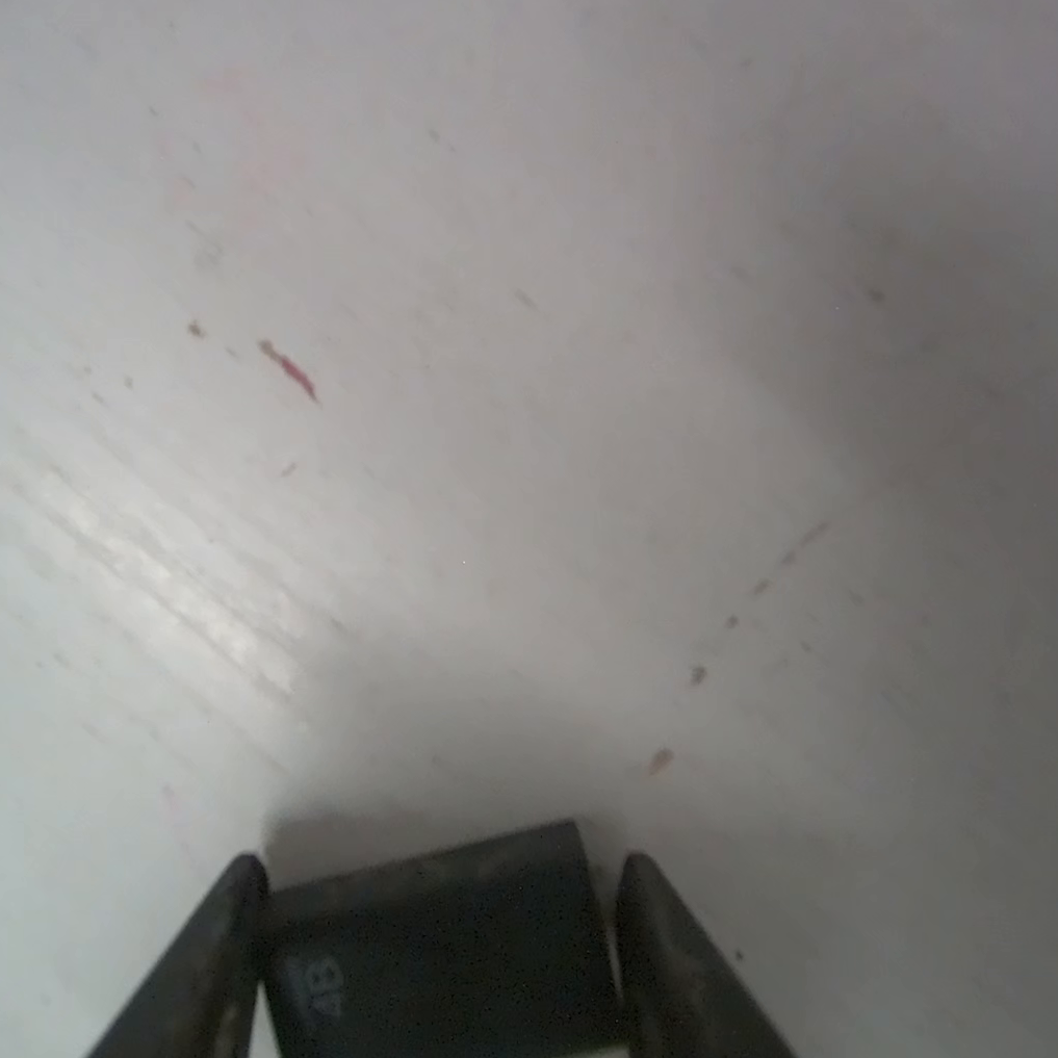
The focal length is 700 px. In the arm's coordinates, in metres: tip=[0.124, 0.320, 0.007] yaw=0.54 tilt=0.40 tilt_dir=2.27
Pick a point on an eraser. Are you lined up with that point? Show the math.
Eraser: pixel (441, 970)
Where the gripper would land: (434, 898)
Error right in the image: about 0.002 m
Error up in the image: about -0.001 m
Image right, in the arm's axes = (cos(yaw), sin(yaw)) = (cos(0.54), sin(0.54)) = (0.858, 0.514)
Image up, in the arm's axes = (-sin(yaw), cos(yaw)) = (-0.514, 0.858)
Move = error right * image right + error up * image up = 0.002 * (0.858, 0.514) + (-0.001) * (-0.514, 0.858) = (0.002, 0.000) m
Goal = tip + move = (0.124, 0.320) + (0.002, 0.000) = (0.126, 0.320) m
Distance to move = sqrt(0.002^2 + 0.000^2) = 0.002 m
Lined up (within 0.02 m)? 0.002 < 0.02, so yes
